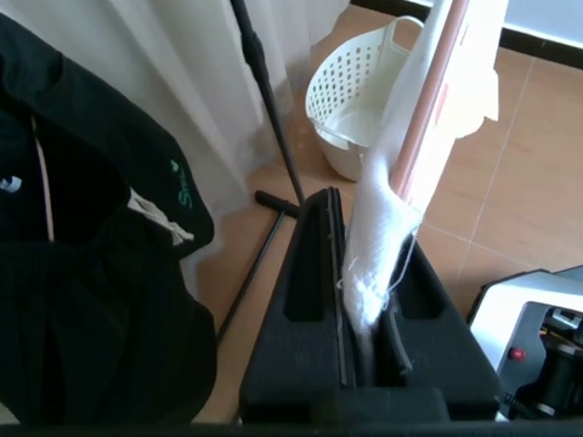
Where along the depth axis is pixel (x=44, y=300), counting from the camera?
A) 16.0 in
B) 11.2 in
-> B
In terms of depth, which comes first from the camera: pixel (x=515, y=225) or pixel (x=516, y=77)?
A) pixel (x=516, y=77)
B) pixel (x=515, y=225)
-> B
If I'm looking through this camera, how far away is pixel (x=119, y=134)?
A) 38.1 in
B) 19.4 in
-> B
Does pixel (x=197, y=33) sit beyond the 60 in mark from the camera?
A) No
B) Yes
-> A
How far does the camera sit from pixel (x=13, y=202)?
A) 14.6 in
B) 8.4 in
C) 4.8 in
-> A
